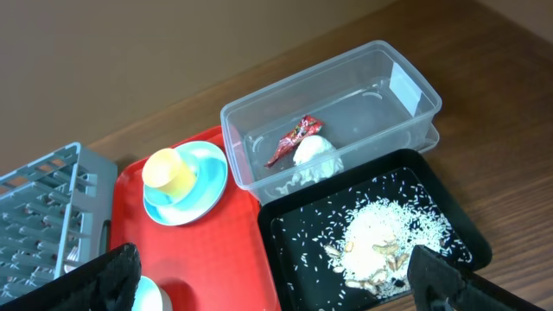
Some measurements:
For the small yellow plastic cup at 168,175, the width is 9.2 centimetres.
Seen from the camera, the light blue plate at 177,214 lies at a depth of 52.0 centimetres.
